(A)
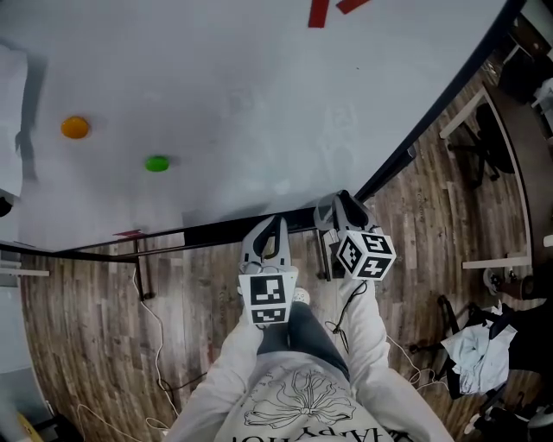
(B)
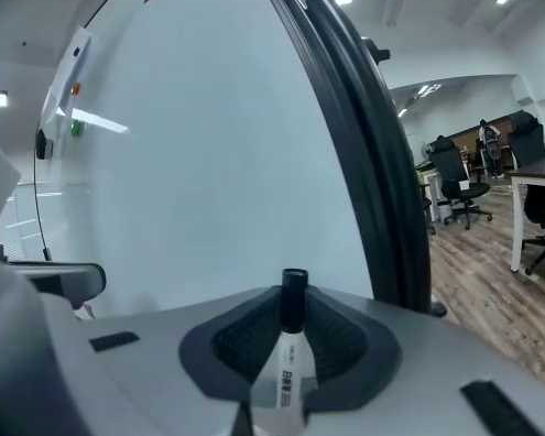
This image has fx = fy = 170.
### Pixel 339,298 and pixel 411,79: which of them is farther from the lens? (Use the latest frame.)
pixel 411,79

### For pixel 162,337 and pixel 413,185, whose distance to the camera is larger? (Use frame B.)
pixel 413,185

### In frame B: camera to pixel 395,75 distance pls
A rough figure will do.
70 inches

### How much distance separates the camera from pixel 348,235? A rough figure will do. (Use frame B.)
4 inches

